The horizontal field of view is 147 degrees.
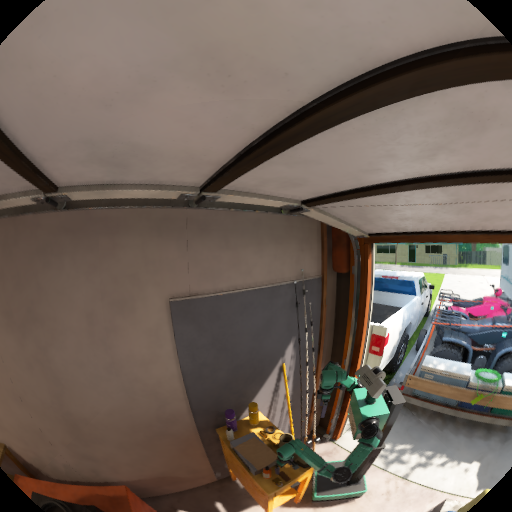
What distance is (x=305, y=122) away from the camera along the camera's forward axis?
0.228 m

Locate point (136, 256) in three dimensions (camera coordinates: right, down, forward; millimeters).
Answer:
(-544, 2, 799)

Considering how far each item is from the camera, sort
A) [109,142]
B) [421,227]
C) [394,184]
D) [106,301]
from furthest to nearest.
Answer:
[421,227] > [106,301] > [394,184] > [109,142]

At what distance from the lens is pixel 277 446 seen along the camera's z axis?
0.823 m

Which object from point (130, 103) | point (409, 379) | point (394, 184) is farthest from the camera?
point (409, 379)

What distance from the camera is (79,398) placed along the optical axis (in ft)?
1.846

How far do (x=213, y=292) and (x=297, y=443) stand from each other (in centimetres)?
88.8

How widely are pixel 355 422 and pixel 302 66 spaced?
1.323 metres

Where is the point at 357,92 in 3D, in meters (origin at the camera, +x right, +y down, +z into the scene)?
(0.114, -0.183, 0.150)

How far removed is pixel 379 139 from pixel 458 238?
1.075m

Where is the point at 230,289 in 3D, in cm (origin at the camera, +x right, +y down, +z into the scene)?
(-13.9, 18.2, 107.1)

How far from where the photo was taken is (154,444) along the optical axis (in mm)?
760

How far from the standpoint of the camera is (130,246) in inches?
30.80

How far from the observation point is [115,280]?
0.744 meters

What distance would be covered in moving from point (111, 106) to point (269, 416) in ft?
6.141

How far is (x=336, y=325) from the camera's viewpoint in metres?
1.617

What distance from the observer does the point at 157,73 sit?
12.8 centimetres

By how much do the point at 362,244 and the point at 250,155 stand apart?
1280 millimetres

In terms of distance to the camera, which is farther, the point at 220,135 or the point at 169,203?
the point at 169,203

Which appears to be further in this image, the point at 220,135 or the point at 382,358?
the point at 382,358

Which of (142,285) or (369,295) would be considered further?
(369,295)

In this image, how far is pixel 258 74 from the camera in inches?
6.00

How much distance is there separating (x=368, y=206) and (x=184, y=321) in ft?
3.272
